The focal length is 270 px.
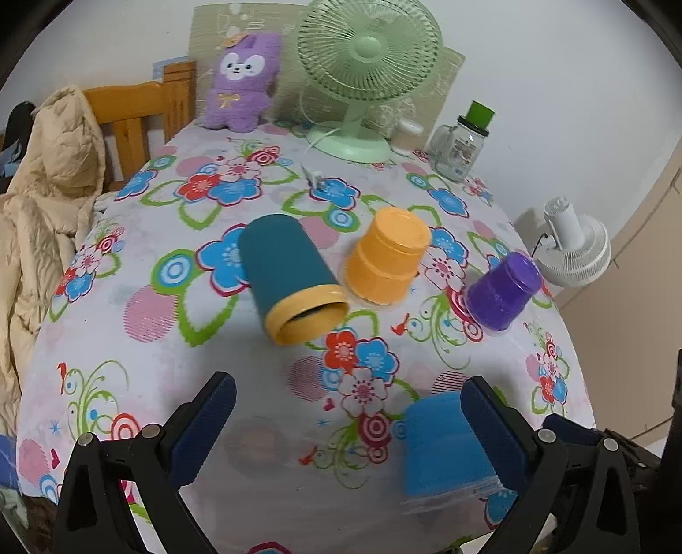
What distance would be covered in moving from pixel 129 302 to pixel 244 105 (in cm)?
41.2

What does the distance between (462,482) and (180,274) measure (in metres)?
0.286

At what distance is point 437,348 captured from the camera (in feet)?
0.822

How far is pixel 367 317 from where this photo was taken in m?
0.254

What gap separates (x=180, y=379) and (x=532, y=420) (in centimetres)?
35.3

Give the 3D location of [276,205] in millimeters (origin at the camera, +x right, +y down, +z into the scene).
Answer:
(-82, -91, 330)

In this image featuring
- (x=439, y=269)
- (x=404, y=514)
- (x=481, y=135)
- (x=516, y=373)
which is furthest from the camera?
(x=481, y=135)

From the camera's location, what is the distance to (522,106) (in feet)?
1.601

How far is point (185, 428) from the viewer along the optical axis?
67mm

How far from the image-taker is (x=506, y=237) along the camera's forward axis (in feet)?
1.468

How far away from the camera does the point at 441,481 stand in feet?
0.394

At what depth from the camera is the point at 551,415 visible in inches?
5.89

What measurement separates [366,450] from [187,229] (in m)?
0.286

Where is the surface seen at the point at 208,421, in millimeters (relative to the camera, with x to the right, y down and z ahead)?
(-50, 52, 81)

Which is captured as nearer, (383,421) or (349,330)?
(383,421)

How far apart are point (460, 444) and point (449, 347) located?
0.130 meters

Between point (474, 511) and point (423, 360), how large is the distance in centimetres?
15.8

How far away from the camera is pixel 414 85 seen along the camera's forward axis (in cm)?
33.8

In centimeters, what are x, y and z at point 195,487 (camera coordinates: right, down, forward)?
(-10.4, 14.4, 12.6)

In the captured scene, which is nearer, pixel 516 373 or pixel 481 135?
pixel 516 373

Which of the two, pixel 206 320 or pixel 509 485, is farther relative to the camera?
pixel 206 320

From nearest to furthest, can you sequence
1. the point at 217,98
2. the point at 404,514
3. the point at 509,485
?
the point at 509,485
the point at 404,514
the point at 217,98

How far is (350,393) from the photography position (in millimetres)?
203
